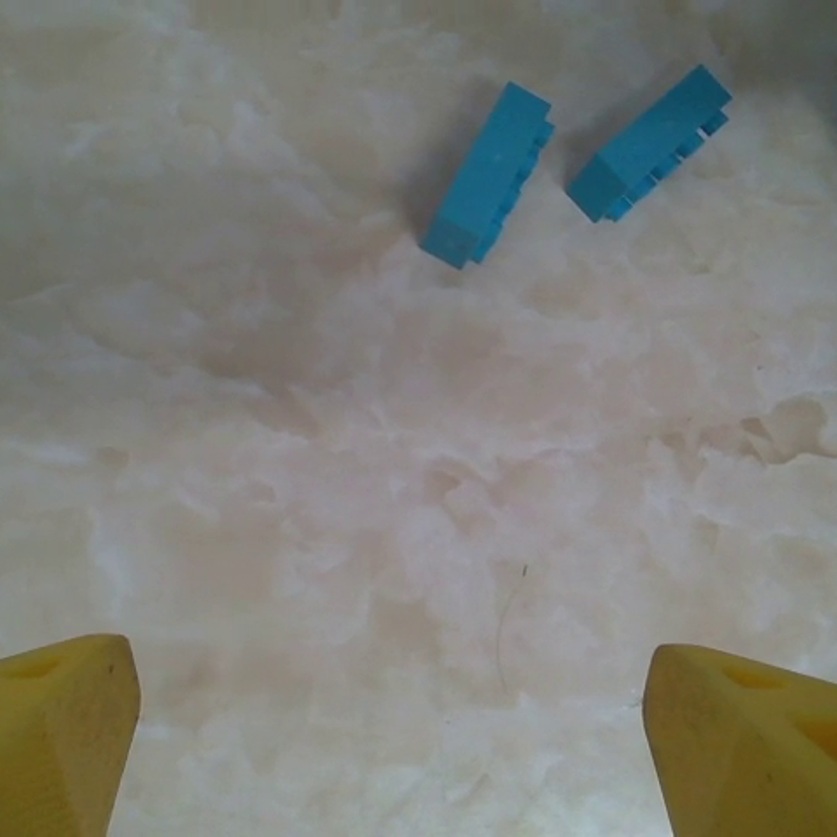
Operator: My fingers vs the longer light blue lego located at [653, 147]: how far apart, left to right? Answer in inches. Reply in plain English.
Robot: 3.9 inches to the right, roughly.
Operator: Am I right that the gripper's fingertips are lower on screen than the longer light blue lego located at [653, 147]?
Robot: Yes.
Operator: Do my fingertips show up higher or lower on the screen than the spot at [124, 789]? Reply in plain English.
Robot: In the picture, the fingertips appear higher than the spot at [124, 789].
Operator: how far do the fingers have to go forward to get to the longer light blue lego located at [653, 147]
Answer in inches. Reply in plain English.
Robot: About 8.4 inches.
